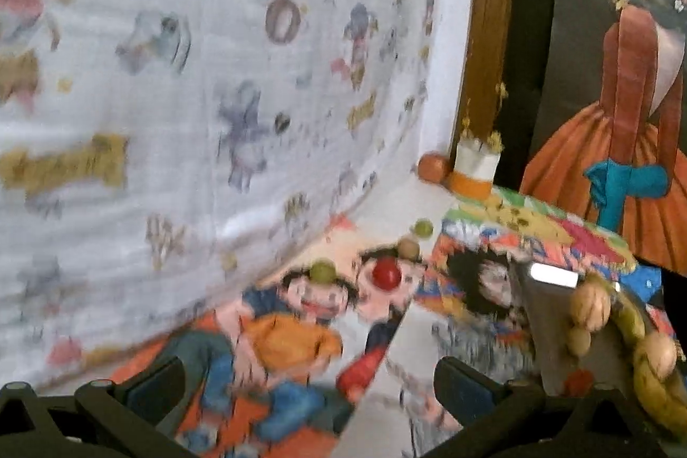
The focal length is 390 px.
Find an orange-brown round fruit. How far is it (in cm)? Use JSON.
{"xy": [432, 168], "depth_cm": 72.4}
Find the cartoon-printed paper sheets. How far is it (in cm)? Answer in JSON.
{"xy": [274, 347], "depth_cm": 30.3}
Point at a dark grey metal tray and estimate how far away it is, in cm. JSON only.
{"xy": [548, 321], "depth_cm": 37.1}
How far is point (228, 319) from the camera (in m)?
0.320
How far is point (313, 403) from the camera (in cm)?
26.0
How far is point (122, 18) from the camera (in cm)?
14.3
